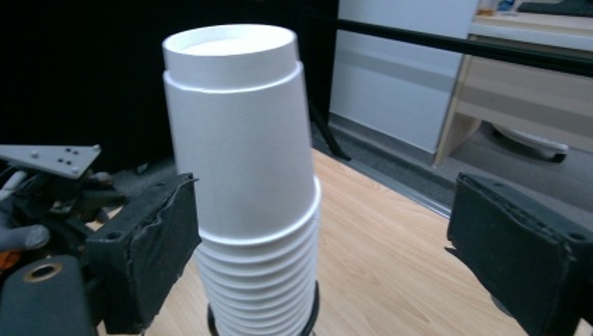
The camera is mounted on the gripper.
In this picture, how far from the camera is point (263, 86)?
13cm

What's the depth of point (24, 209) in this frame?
29cm

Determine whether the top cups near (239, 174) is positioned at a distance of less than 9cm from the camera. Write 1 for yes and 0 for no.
0

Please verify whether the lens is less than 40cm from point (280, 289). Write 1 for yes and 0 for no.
1

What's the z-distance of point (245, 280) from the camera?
18cm

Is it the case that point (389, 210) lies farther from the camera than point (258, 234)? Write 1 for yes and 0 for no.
1

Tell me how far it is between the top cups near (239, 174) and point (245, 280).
7cm

